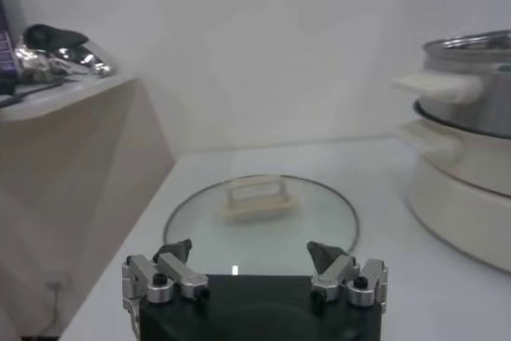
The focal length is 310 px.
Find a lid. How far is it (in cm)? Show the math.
Pixel: (262, 221)
Edge pixels: (166, 224), (358, 224)
Span in the image = 358 - 166 = 192 px
Actual span ≈ 28.1 cm
Distance from the camera = focal length · actual span / span in the image = 310 · 28.1 / 192 = 45.4 cm
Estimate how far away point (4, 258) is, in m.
0.943
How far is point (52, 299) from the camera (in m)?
1.016
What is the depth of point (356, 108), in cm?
67.2
